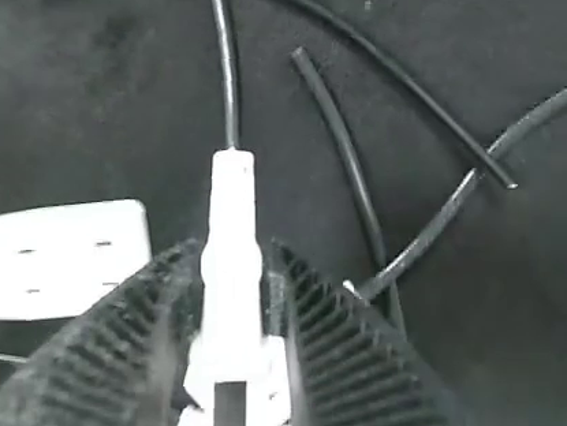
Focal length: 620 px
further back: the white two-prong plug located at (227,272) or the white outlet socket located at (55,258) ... the white outlet socket
